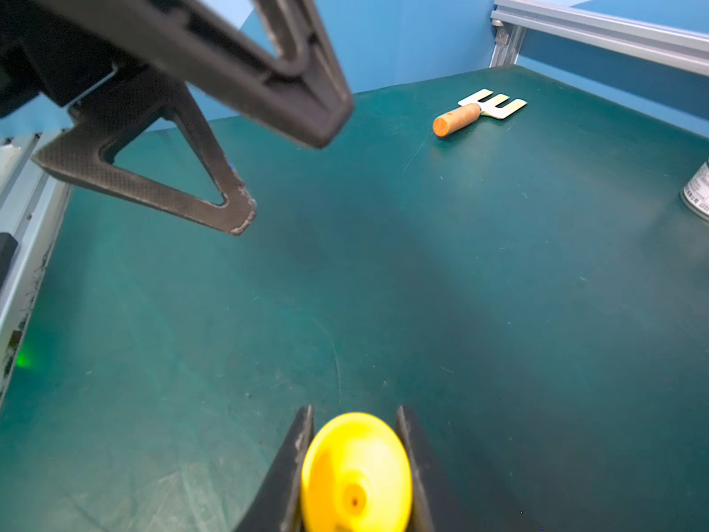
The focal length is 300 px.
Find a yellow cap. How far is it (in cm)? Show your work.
Position in the image: (355, 478)
Opposite edges: (301, 478), (411, 478)
Apparent size = 411 - 301 = 110 px
Actual size ≈ 2.6 cm
Depth = focal length · actual size / apparent size = 300 · 2.6 / 110 = 7.1 cm
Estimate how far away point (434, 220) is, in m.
0.279
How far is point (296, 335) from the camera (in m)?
0.200
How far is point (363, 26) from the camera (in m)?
0.439
